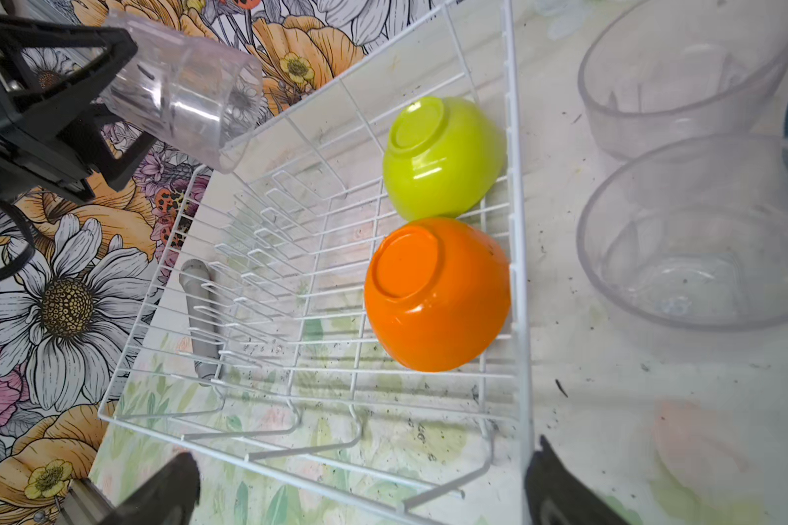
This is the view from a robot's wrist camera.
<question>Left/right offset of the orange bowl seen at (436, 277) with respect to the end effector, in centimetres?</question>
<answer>5.2 centimetres right, roughly.</answer>
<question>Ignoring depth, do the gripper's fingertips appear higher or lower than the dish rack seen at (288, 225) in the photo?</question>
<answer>The gripper's fingertips are lower in the photo.</answer>
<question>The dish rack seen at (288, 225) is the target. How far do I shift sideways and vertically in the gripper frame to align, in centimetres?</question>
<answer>Shift 10.1 centimetres left and 6.6 centimetres down.</answer>
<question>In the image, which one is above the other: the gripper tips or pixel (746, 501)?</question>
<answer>In the image, the gripper tips are above pixel (746, 501).</answer>
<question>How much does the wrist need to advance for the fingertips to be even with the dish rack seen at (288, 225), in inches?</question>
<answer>About 16.4 inches along the axis.</answer>
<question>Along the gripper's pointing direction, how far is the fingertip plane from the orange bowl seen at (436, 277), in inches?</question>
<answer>Estimated 5.1 inches.</answer>
